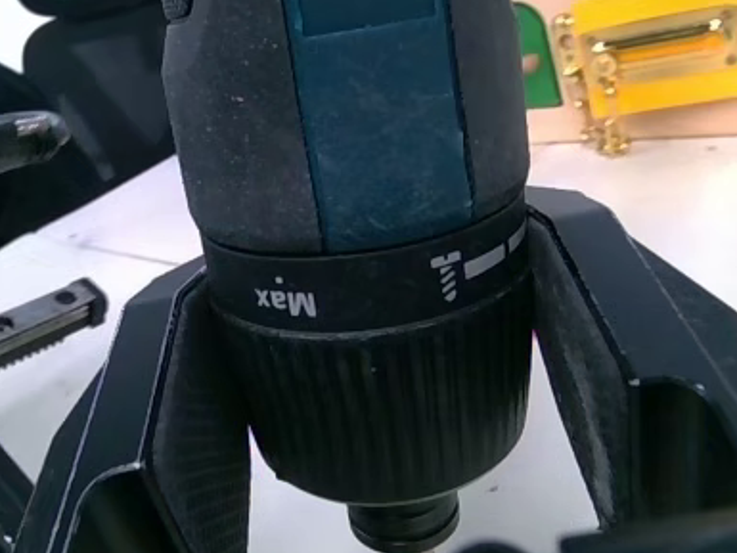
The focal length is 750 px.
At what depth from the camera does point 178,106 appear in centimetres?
7.1

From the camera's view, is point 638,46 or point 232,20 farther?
point 638,46

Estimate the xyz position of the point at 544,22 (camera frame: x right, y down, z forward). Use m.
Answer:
(0.094, -0.137, 0.397)

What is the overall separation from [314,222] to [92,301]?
6.25 inches

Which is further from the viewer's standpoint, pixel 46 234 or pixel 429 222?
pixel 46 234

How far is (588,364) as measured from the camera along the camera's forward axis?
0.227 feet

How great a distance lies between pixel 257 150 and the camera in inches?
2.68

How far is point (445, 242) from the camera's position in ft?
0.237

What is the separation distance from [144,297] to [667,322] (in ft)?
0.168

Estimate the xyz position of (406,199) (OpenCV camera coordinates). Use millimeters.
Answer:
(3, -7, 70)

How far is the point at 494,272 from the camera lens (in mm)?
77

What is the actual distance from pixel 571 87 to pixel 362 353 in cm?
36.7

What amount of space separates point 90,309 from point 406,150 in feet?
0.543

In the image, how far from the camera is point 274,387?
80 mm

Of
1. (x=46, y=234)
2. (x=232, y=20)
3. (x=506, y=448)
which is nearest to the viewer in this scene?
(x=232, y=20)

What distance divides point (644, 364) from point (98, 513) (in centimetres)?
4.6

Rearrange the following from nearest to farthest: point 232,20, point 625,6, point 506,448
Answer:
point 232,20, point 506,448, point 625,6

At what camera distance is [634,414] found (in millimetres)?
64

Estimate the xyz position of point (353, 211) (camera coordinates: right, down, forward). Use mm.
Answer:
(-1, -6, 69)

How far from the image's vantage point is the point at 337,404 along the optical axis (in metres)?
0.078

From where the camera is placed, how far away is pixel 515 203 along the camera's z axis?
0.077m

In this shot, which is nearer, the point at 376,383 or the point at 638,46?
the point at 376,383
